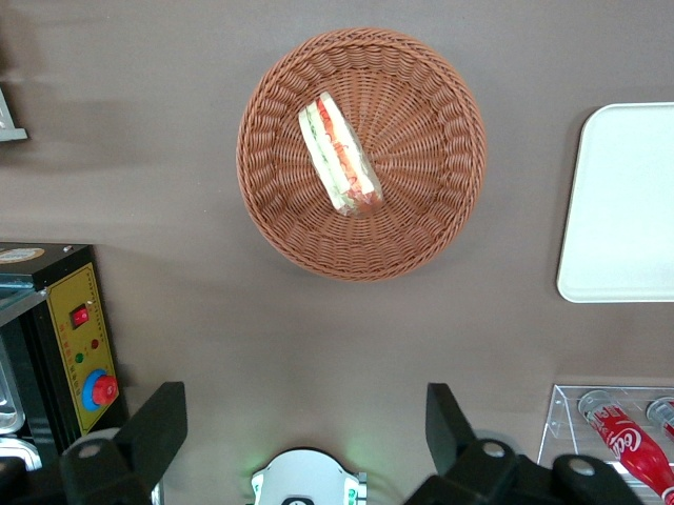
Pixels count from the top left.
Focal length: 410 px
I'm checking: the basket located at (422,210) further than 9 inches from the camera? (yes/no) Yes.
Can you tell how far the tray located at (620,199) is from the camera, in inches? 21.1 inches.
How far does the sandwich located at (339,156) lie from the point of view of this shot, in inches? 17.3 inches.
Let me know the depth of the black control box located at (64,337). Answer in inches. 20.3 inches.
